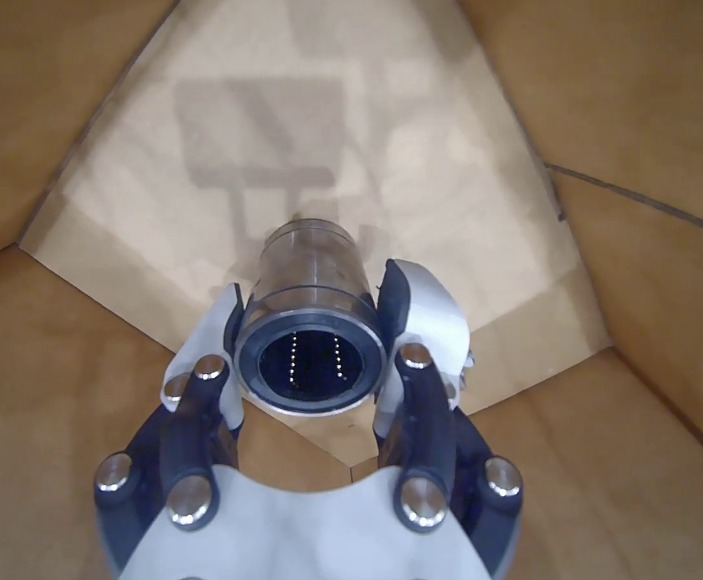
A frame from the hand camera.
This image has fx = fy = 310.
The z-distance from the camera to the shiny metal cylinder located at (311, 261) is 108 mm.
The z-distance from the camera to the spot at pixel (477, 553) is 58 mm.
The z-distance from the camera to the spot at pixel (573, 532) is 164 mm.
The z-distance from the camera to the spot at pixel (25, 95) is 71 mm.
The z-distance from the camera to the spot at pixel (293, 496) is 57 mm.
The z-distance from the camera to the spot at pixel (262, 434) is 206 mm.
